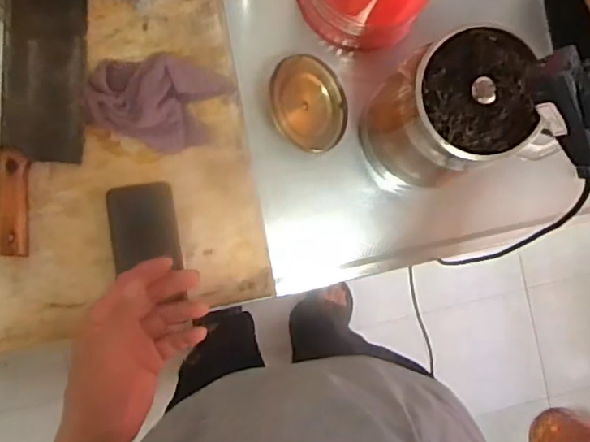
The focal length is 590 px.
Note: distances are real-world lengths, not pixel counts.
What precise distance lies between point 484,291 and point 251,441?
4.016 ft

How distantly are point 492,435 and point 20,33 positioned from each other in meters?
1.51

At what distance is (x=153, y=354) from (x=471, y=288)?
49.36 inches

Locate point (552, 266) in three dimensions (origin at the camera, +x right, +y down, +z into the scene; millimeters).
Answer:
(677, 121, 1546)

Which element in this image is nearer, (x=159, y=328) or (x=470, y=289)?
(x=159, y=328)

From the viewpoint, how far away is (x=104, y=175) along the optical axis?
28.08 inches

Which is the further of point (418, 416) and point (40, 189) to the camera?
point (40, 189)

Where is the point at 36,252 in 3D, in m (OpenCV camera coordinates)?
(-0.307, 0.037, 0.696)

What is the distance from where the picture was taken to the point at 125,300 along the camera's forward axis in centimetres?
46.6

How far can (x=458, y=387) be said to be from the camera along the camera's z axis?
1633mm

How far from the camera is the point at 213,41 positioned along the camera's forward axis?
71.5 cm

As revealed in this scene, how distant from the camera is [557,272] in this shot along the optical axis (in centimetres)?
154.2

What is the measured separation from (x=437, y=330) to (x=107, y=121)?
1.21 m

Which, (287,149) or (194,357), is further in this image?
(194,357)

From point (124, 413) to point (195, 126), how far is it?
0.36 m

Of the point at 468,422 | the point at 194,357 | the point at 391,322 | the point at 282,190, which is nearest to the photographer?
the point at 468,422

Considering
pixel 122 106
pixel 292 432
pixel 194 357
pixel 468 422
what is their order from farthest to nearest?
pixel 194 357
pixel 122 106
pixel 468 422
pixel 292 432

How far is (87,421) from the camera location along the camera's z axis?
449 mm

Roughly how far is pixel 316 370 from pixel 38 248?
36.1cm

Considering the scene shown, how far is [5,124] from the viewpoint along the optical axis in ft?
2.29

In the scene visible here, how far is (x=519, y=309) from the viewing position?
1594 millimetres

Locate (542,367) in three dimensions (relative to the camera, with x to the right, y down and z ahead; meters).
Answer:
(0.675, 0.400, 1.597)

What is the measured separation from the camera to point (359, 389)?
1.811 ft
